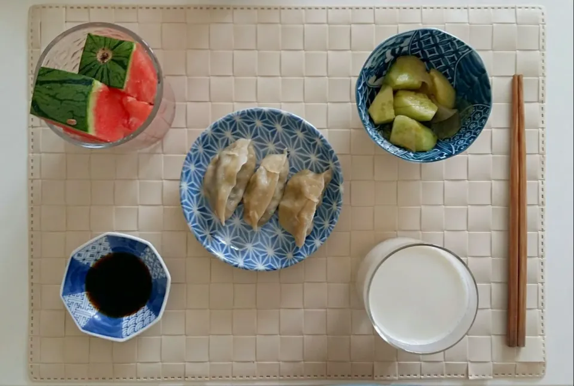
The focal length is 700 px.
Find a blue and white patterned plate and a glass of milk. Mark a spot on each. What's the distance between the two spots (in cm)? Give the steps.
Blue and white patterned plate: pixel (271, 233), depth: about 56.5 cm
Glass of milk: pixel (417, 294), depth: about 53.6 cm
Gap in the image plane: about 12.1 cm
Depth gap = 56.5 - 53.6 = 2.9 cm
Total distance = sqrt(gap in the image plane^2 + depth gap^2) = sqrt(12.1^2 + 2.9^2) = 12.4 cm
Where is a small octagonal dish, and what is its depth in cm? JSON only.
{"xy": [86, 305], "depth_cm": 55.7}
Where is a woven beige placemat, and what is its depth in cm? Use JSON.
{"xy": [373, 202], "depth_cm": 57.9}
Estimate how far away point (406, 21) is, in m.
0.58
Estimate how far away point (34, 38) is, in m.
0.57
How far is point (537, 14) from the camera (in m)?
0.58
